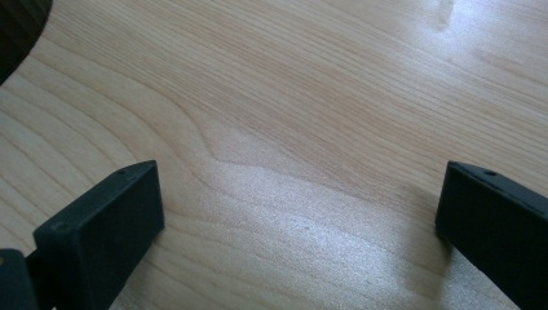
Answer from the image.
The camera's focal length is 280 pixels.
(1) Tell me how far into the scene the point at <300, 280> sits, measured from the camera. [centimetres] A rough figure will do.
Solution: Roughly 9 centimetres from the viewpoint.
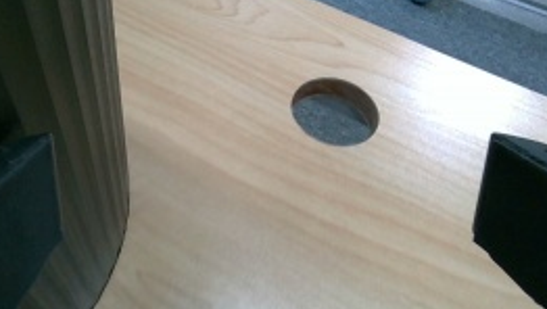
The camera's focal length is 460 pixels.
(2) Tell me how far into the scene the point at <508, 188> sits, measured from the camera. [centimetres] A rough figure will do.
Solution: Roughly 9 centimetres from the viewpoint.
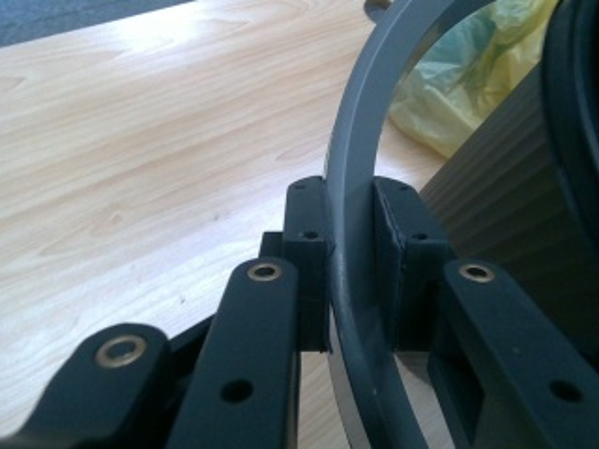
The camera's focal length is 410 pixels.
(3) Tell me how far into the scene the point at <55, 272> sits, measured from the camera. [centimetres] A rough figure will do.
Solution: Roughly 34 centimetres from the viewpoint.
